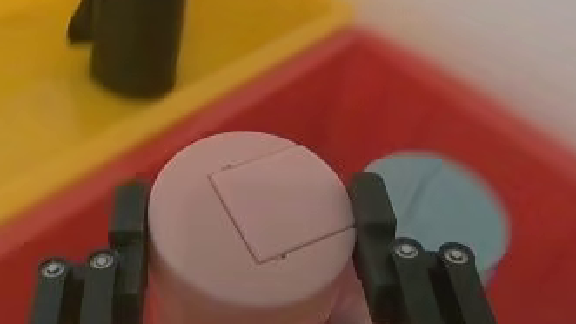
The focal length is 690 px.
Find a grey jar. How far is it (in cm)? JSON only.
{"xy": [439, 201], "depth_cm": 20.3}
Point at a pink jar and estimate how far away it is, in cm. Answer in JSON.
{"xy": [242, 227], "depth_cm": 15.4}
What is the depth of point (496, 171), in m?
0.26
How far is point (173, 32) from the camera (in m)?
0.31
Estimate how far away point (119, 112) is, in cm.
32.8
